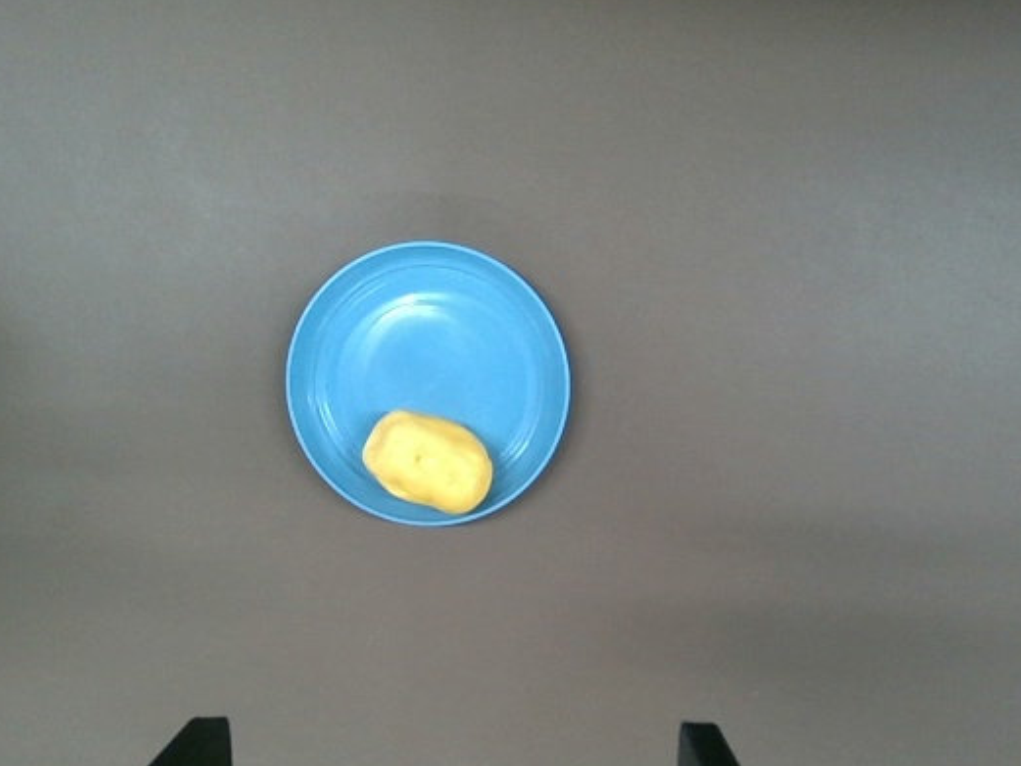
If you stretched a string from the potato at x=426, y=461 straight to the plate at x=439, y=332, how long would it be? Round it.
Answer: Looks like 10 centimetres.
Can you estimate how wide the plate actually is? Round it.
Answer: I'd say 20 centimetres.
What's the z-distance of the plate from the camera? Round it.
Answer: Roughly 54 centimetres.
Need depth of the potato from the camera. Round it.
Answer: Estimated at 51 centimetres.
